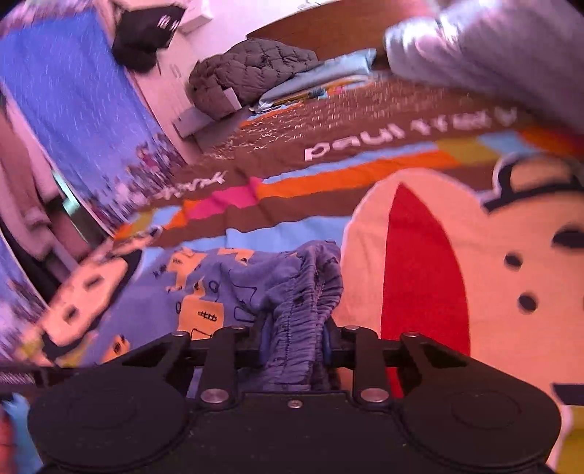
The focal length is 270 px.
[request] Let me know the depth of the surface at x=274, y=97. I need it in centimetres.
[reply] Approximately 123.2 centimetres.
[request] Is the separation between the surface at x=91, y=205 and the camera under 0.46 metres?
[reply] nope
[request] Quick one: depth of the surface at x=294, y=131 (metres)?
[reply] Its depth is about 0.639 metres.
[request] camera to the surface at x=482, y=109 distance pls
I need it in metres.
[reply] Around 0.351 metres.
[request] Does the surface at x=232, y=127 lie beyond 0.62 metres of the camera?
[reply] yep
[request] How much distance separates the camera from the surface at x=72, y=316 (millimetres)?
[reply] I'd estimate 291 millimetres.
